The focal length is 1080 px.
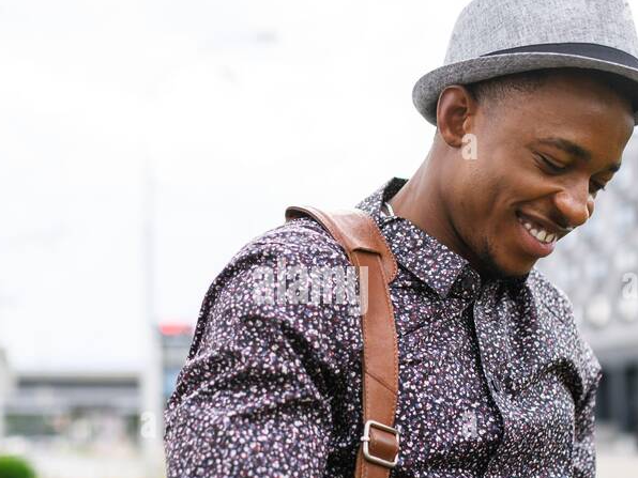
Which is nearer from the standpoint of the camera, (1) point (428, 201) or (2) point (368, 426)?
(2) point (368, 426)

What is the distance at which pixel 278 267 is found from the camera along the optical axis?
58.3 inches

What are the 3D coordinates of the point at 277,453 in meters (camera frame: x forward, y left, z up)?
(1.31, 0.05, -0.27)

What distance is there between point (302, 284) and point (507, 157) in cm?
39

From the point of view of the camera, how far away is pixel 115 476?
30906 mm

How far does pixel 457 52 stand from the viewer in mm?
1753

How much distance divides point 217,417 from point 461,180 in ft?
1.92

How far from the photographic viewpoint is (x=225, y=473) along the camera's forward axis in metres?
1.29

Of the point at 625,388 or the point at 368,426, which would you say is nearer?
the point at 368,426

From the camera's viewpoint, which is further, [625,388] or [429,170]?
[625,388]

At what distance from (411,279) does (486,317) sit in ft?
0.57

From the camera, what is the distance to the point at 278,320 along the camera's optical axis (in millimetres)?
1388

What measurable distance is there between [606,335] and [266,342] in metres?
67.8

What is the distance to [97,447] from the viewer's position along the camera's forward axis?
6556 cm

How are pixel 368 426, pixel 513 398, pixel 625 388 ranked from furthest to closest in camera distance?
1. pixel 625 388
2. pixel 513 398
3. pixel 368 426

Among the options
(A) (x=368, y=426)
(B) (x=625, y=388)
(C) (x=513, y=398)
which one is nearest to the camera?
(A) (x=368, y=426)

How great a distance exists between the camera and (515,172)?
1612 millimetres

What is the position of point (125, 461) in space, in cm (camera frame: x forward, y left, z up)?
(4083, 743, -855)

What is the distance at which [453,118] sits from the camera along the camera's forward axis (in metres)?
1.71

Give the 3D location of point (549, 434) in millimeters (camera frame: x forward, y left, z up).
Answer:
(1740, -376, -319)

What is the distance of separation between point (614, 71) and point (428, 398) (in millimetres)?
546

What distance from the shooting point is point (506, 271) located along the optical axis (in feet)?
5.56

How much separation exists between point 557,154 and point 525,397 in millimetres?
400
